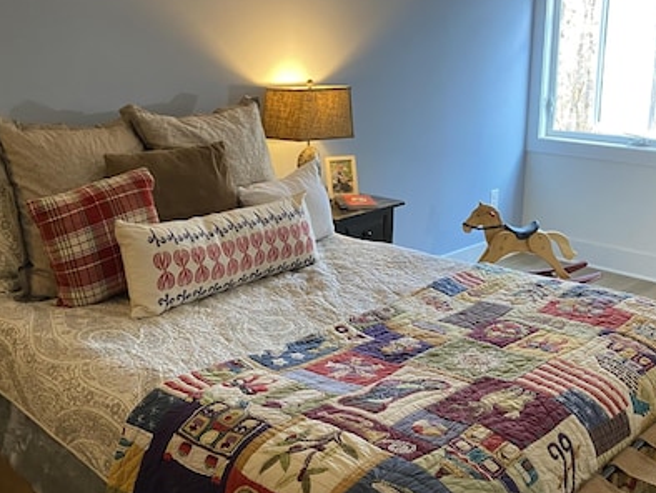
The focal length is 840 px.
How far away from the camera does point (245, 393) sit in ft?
5.85

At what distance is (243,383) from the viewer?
1836 millimetres

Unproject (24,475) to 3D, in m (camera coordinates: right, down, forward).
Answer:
(-0.75, 0.56, 2.05)

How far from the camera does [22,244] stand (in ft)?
8.01

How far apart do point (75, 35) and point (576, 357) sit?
198cm

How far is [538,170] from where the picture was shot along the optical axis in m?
5.23

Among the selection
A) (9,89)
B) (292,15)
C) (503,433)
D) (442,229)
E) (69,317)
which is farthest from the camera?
(442,229)

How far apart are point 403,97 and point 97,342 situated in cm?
265

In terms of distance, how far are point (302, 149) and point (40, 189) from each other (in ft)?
5.16

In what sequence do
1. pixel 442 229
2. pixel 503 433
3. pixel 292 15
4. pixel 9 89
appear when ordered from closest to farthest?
pixel 503 433, pixel 9 89, pixel 292 15, pixel 442 229

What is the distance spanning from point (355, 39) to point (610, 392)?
2.47m

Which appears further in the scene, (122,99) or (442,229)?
(442,229)

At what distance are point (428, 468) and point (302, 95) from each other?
2147mm

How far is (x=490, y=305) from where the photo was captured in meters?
2.38

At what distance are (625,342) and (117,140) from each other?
5.34 ft

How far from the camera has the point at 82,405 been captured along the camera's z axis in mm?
1880

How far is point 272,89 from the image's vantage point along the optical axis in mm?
3495

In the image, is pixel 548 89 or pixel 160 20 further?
pixel 548 89

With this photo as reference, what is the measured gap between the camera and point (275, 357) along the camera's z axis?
2021 mm

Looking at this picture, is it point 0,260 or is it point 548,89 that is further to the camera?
point 548,89

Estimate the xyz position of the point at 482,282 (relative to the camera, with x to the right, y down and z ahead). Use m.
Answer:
(0.46, 0.11, 2.57)

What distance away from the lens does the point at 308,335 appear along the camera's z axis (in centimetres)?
217

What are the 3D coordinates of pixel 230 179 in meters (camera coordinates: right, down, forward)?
(-0.33, -0.23, 2.79)
